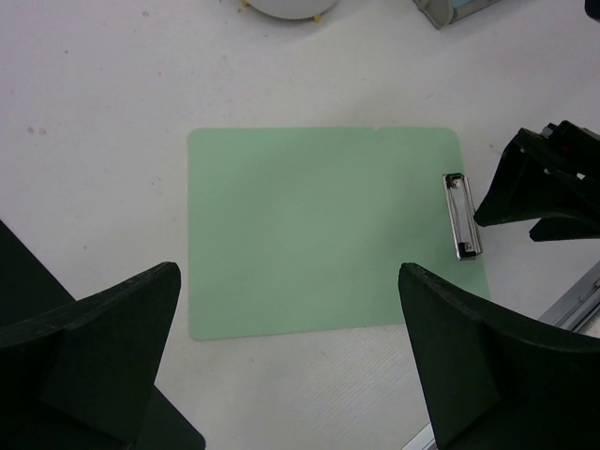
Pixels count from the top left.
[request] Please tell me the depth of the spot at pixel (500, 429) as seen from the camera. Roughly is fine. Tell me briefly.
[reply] Around 8 cm.
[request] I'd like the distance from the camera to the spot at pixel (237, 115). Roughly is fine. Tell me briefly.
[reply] Maybe 40 cm.
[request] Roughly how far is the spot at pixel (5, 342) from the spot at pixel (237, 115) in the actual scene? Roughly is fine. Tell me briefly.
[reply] That's roughly 36 cm.
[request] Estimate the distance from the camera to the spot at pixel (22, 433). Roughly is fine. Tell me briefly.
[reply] 7 cm.
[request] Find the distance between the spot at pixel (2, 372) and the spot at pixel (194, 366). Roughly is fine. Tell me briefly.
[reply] About 29 cm.
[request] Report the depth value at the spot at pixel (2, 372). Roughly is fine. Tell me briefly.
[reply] 6 cm from the camera.
